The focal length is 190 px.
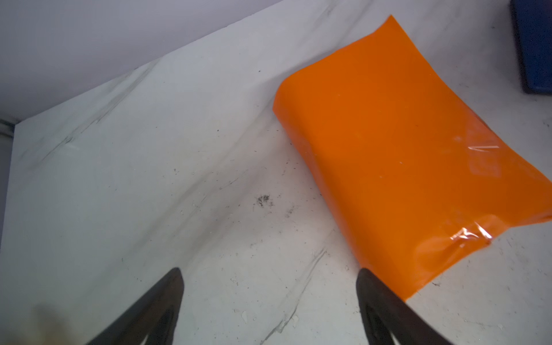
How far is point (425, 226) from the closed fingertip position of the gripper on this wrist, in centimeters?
12.2

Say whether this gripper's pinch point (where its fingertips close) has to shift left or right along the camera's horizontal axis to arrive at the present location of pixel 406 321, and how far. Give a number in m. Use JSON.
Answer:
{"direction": "right", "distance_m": 0.045}

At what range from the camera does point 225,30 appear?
353 mm

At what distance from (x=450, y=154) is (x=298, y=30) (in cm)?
28.5

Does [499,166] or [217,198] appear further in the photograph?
[217,198]

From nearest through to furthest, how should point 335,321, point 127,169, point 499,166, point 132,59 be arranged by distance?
point 499,166 → point 335,321 → point 127,169 → point 132,59

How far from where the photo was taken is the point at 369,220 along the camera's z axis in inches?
5.98

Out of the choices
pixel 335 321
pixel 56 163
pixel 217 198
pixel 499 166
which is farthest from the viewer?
pixel 56 163

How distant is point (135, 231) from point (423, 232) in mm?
325

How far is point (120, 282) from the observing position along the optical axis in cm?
25.0

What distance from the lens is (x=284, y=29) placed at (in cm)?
33.1

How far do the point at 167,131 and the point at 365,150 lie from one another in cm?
28.6

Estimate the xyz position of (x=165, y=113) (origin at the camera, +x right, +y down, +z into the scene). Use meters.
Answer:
(-0.173, -0.087, 0.319)

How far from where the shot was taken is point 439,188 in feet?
0.479

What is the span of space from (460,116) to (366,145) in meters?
0.079

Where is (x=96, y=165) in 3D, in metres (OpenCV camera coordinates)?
(-0.280, -0.007, 0.312)

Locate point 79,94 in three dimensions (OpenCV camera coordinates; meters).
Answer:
(-0.383, -0.142, 0.387)

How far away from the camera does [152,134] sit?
0.311 meters

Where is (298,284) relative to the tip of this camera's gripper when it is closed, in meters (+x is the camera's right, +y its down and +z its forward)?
(0.032, 0.068, 0.122)

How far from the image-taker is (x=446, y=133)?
159mm

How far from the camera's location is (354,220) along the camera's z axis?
6.27 inches

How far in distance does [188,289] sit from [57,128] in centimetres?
37.2

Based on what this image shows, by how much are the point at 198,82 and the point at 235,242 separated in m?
0.251

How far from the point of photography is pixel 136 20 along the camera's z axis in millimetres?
322

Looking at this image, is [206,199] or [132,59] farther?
[132,59]

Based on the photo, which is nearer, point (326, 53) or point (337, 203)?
point (337, 203)

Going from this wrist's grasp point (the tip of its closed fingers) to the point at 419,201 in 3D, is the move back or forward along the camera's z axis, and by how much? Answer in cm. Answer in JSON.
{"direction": "forward", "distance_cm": 5.2}
